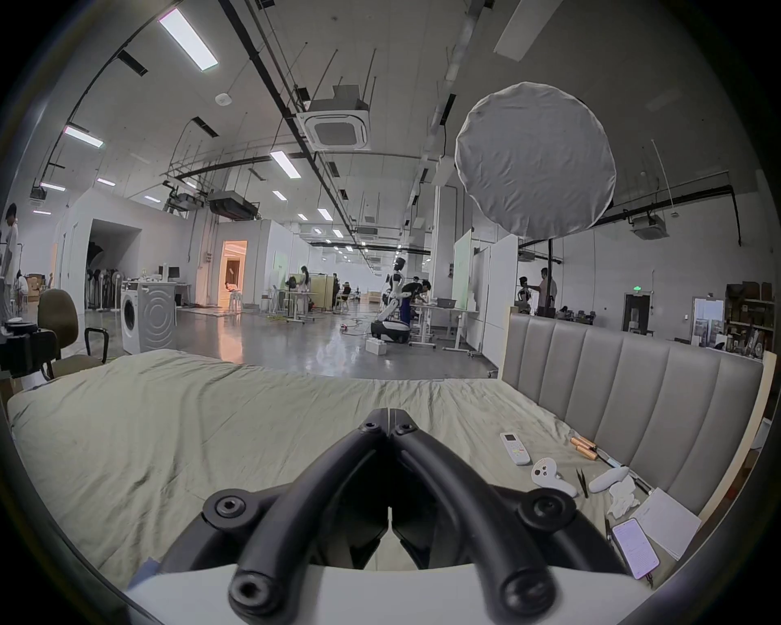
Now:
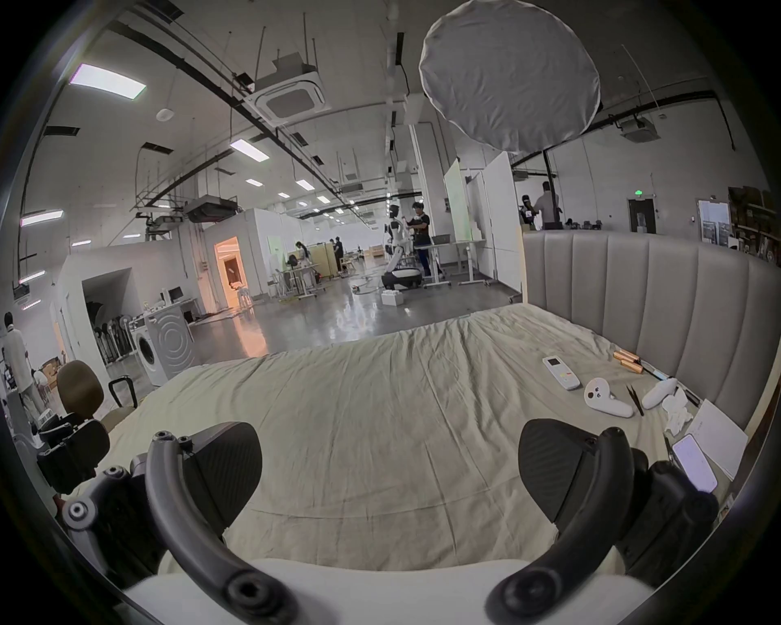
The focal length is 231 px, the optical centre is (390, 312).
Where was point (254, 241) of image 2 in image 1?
[261, 251]
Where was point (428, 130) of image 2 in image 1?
[452, 194]
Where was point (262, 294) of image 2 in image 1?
[253, 305]
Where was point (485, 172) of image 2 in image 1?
[494, 247]
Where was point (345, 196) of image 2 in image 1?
[358, 236]
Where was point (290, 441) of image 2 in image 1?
[246, 447]
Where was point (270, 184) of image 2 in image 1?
[294, 202]
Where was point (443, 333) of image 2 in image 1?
[414, 391]
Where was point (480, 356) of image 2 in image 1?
[442, 419]
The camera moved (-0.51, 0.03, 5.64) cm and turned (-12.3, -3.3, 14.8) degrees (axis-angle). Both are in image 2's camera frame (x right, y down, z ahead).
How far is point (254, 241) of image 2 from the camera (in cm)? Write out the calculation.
Same point in image 1: (261, 251)
Lens distortion: too large to triangulate
Estimated depth ~ 596.7 cm
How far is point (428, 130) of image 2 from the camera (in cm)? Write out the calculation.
Same point in image 1: (452, 194)
Lens distortion: too large to triangulate
Estimated depth ~ 475.8 cm
